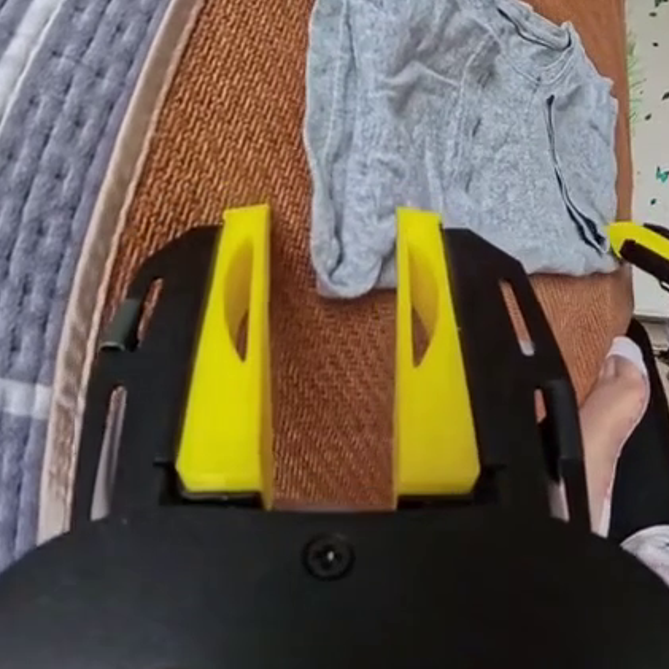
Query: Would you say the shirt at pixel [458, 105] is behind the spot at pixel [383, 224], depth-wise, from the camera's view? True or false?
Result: true
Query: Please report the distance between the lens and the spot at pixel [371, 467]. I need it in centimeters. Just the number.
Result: 47.2
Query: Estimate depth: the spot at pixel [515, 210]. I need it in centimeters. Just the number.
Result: 58.1
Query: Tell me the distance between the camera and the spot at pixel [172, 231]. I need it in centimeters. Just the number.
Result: 29.8
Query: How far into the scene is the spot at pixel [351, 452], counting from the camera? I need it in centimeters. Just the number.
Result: 45.1
